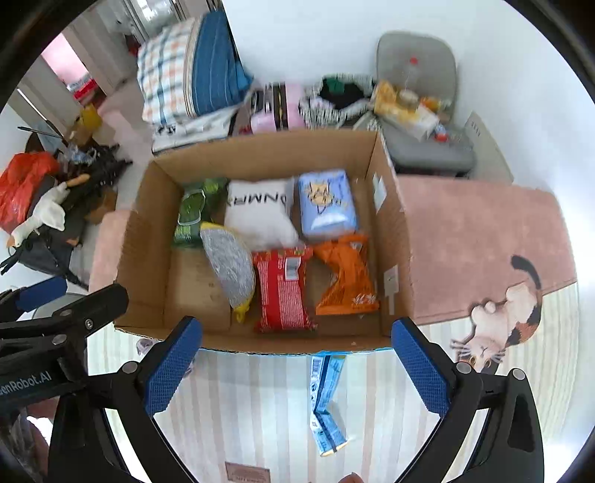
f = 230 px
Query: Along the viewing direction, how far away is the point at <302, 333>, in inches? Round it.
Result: 11
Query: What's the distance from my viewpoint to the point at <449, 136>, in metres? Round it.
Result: 0.71
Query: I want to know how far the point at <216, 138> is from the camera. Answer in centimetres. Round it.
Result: 84
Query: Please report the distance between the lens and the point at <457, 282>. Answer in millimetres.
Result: 292
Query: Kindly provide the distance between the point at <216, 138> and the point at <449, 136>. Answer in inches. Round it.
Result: 39
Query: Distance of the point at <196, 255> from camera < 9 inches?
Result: no
